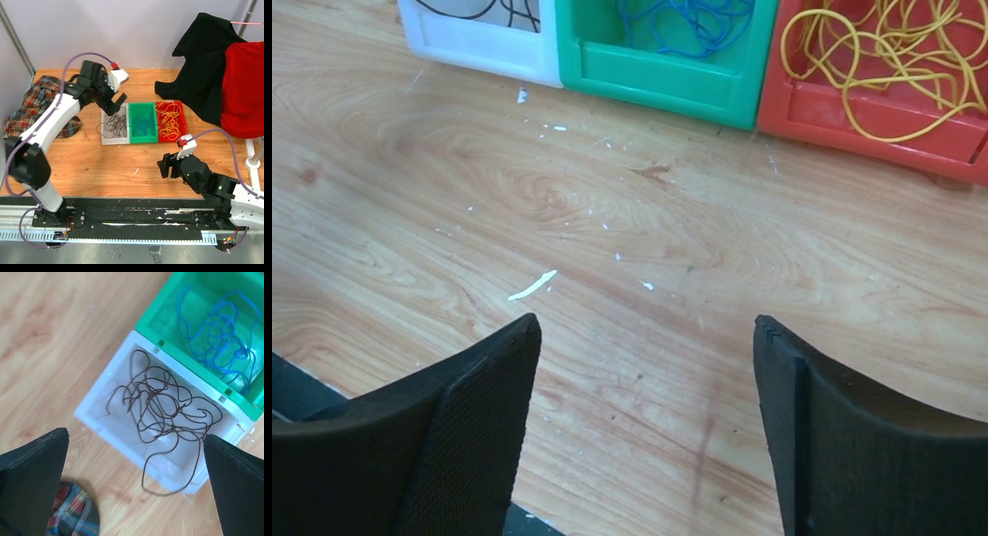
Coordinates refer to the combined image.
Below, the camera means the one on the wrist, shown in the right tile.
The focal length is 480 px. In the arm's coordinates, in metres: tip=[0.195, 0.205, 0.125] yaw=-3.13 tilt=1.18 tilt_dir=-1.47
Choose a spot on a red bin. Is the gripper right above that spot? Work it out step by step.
Red bin: pixel (913, 146)
Going straight down, the gripper lands at: (699, 366)
Offset right in the picture ≈ 0.111 m
Offset up in the picture ≈ 0.098 m
Picture right, in the arm's axes = (cos(yaw), sin(yaw)) = (cos(-3.13), sin(-3.13)) = (-1.000, -0.012)
Picture up, in the arm's axes = (-sin(yaw), cos(yaw)) = (0.012, -1.000)
Move = offset right * picture right + offset up * picture up = 0.111 * (-1.000, -0.012) + 0.098 * (0.012, -1.000) = (-0.110, -0.099) m
New position = tip + move = (0.195, 0.205) + (-0.110, -0.099) = (0.085, 0.106) m
Length of the move = sqrt((-0.110)^2 + (-0.099)^2) = 0.148 m
Lined up (within 0.02 m)? 0.148 >= 0.02, so no
